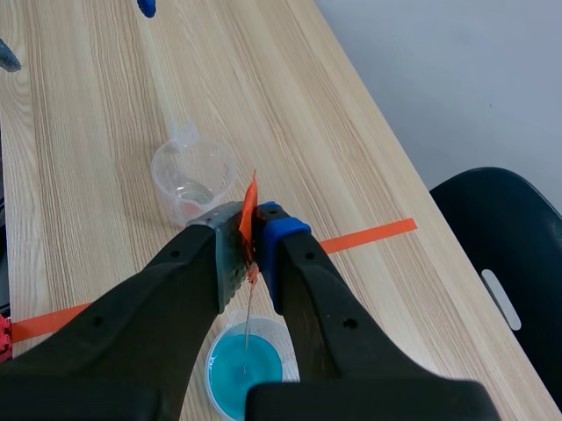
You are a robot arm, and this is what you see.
Prompt: Is the camera closer to the blue cup at (247,365) than to the surface at (426,208)?
Response: Yep.

Prompt: From the camera, how far is the strip at (247,337)?
Response: 15.2 in.

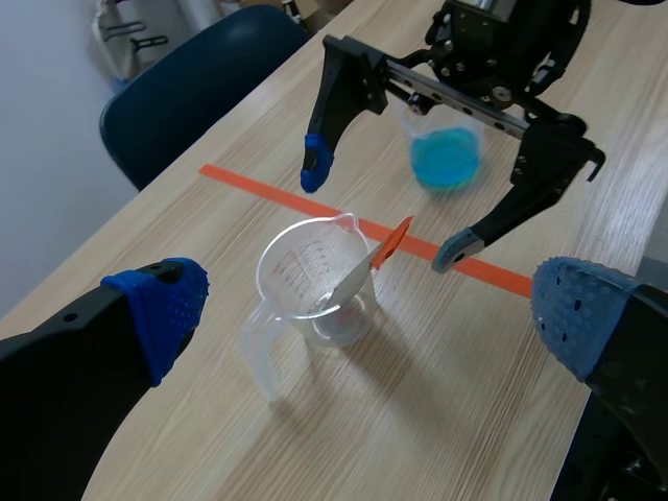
Prompt: Is the camera closer to the surface at (242,317) than to the surface at (221,229)?
Response: Yep.

Prompt: From the camera, how far is the tabletop at (210,439)?
Response: 13.8 in.

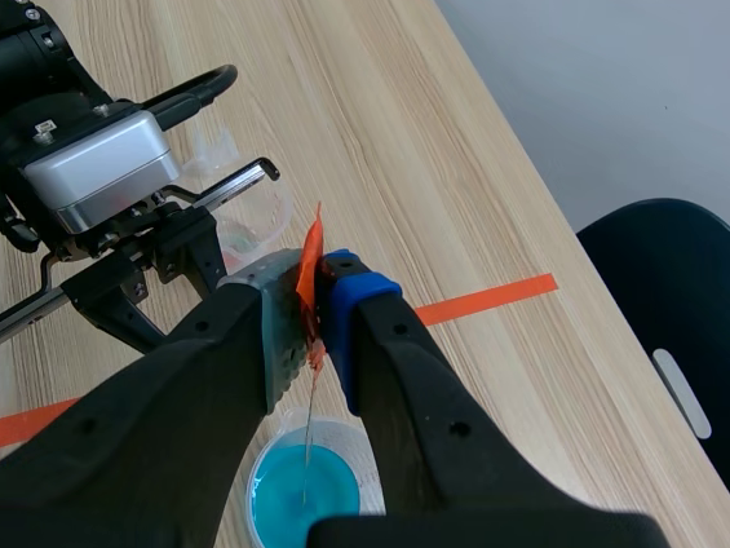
Prompt: Is the camera closer to the surface at (529,73) than to the surface at (473,210)?
Response: Nope.

Prompt: From the camera, how far is the surface at (248,57)?
Response: 22.8 in.

